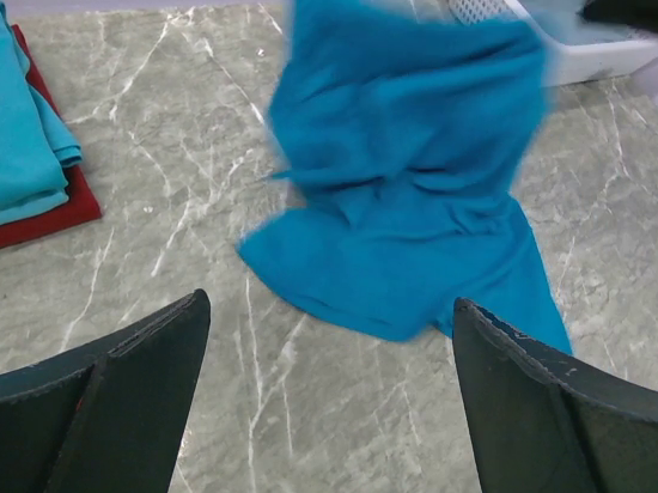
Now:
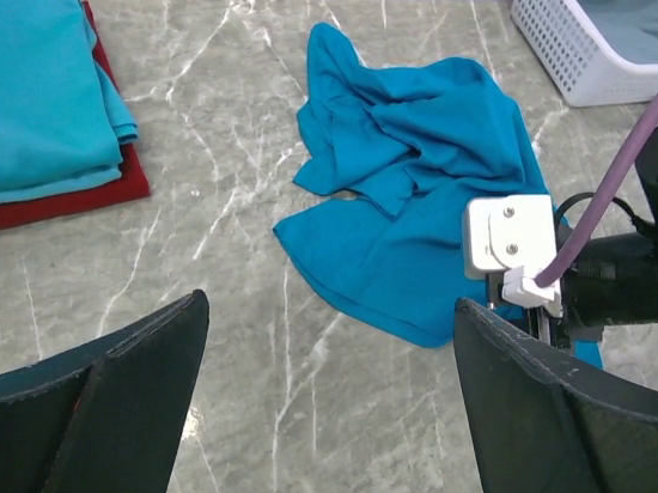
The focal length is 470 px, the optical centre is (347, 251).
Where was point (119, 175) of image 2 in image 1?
[66, 198]
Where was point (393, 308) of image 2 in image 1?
[357, 304]
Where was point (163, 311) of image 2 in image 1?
on the gripper
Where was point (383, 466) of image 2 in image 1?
[361, 459]
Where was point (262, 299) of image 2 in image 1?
[226, 309]
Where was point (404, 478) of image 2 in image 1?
[383, 468]
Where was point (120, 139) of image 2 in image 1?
[63, 162]
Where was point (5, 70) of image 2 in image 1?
out of view
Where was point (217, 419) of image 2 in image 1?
[189, 433]
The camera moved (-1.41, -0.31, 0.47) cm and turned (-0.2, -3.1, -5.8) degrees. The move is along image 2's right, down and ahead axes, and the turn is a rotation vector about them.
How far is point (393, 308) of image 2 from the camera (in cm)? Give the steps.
Same point in image 1: (357, 304)
Lens distortion: small
With the camera's turn undone = (357, 304) rotated by (0.2, 3.1, 5.8) degrees = (377, 304)
Disparity in x = 377 - 393 = -16 px
Pixels from centre = 377 - 347 = 30 px
Depth = (focal length * move right - pixels from centre * move ahead) / disparity = (470 * (-1.41) - 30 * 0.47) / (-16) = (-662.7 - 14.1) / (-16) = -676.8 / (-16) = 42.3 cm
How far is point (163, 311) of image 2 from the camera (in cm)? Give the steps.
Same point in image 1: it moves with the camera, so can't triangulate
Estimated depth ~ 12.5 cm
